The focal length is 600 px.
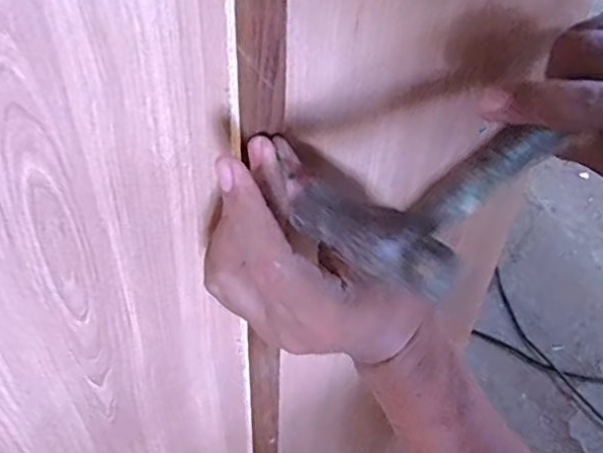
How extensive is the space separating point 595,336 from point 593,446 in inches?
8.46

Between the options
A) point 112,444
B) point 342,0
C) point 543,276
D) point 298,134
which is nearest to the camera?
point 342,0

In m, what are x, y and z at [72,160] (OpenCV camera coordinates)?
(-0.108, -0.030, 0.301)

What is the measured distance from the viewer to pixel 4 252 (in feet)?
1.035

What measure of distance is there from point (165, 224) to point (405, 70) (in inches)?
6.29

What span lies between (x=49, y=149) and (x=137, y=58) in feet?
0.194

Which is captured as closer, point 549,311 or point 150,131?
point 150,131

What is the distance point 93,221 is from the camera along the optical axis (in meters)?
0.326

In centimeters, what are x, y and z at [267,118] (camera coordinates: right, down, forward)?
(-1.6, -5.3, 31.1)

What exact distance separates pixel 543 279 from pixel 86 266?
2.917 feet

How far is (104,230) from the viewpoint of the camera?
1.089 ft

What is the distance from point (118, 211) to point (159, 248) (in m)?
0.036

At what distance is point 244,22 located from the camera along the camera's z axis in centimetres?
27.6

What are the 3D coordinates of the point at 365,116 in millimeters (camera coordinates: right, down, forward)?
(38, -63, 358)

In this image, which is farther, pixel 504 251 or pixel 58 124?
pixel 504 251

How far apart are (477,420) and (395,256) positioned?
163 millimetres

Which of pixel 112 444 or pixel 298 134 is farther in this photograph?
pixel 112 444

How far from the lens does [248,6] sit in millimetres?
272

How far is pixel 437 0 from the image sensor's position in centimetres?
32.6

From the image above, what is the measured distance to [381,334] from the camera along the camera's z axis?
32.1 centimetres

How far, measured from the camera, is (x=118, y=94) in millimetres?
290

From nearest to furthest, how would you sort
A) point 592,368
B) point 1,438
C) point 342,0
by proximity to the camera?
1. point 342,0
2. point 1,438
3. point 592,368

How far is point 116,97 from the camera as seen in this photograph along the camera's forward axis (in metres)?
0.291
